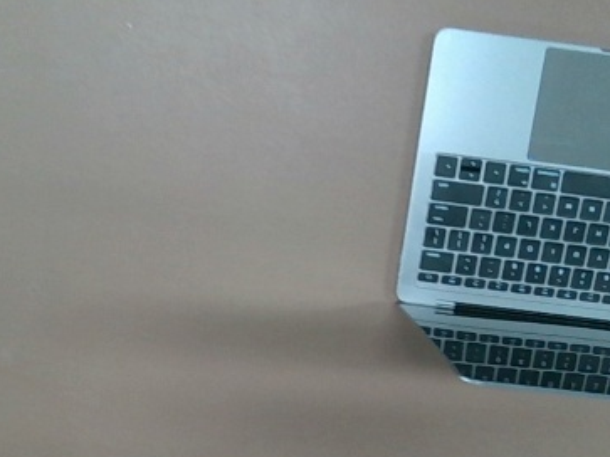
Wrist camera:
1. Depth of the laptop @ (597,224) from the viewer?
Approximately 0.519 meters
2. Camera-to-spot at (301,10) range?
Approximately 0.498 meters
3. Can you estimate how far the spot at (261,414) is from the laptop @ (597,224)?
Approximately 0.309 meters
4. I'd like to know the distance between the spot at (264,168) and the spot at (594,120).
Approximately 0.254 meters
